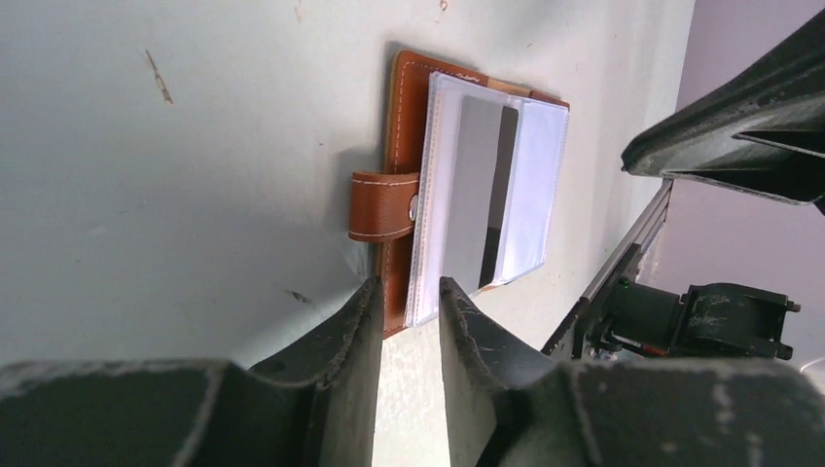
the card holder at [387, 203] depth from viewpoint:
134mm.
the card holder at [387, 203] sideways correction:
7mm left.
